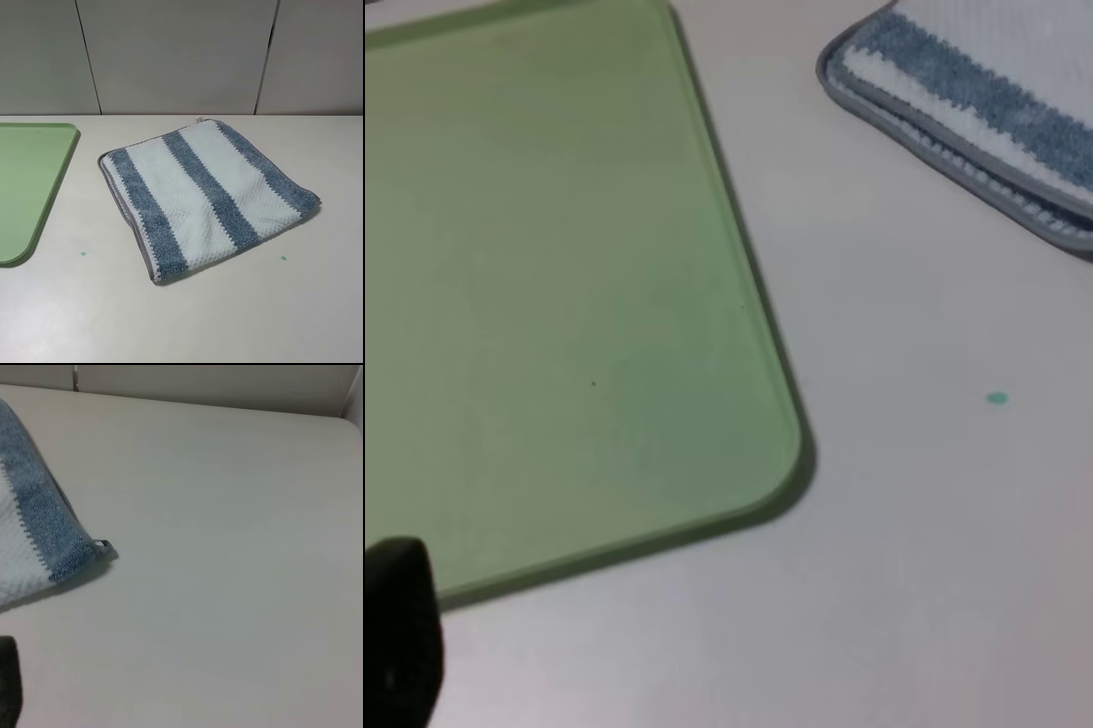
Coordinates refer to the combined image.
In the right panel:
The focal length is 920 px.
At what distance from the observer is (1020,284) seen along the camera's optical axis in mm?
421

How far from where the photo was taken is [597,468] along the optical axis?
0.392 m

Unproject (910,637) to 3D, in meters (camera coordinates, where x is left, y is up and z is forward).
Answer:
(-0.066, -0.100, 0.336)

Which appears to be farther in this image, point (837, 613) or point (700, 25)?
point (700, 25)

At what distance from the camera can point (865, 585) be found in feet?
1.145

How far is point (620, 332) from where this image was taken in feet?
1.416

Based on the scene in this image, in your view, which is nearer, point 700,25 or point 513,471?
point 513,471

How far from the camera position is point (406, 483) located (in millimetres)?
403

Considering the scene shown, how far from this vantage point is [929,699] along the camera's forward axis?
323mm

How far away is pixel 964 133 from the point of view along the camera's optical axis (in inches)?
17.66

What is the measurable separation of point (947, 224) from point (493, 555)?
259mm

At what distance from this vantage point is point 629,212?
1.555 ft

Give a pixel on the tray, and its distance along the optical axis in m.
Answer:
(516,275), 0.459 m

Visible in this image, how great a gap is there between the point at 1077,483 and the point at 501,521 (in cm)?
23.2

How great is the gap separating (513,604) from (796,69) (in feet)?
1.092

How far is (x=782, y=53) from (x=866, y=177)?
110 mm

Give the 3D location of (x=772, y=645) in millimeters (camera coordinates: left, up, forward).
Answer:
(-16, -104, 342)

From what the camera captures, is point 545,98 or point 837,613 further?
point 545,98
